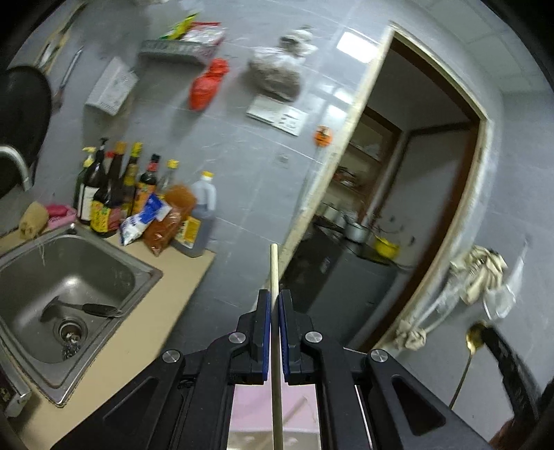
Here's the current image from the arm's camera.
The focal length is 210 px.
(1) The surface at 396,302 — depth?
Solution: 95.5 cm.
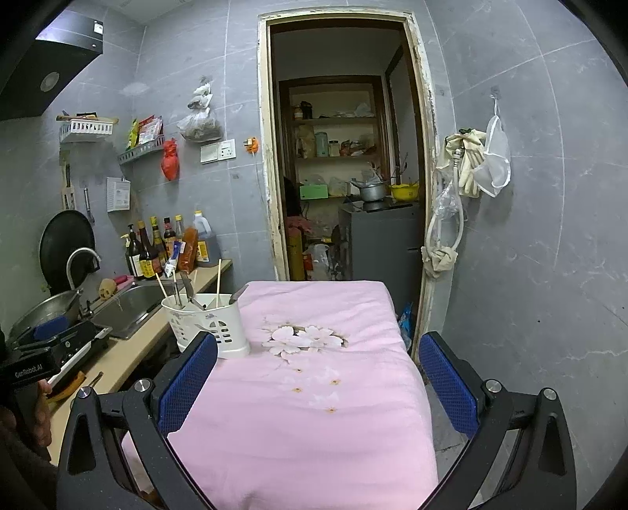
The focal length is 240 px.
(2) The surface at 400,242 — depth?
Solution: 139.7 cm.
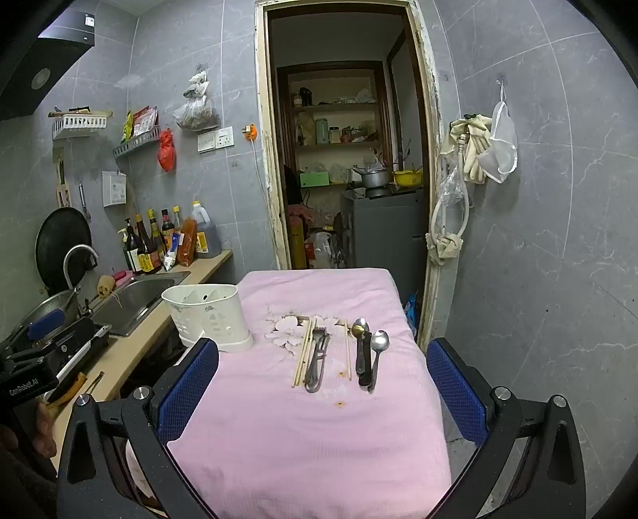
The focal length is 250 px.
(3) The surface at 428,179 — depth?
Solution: 96.8 cm.
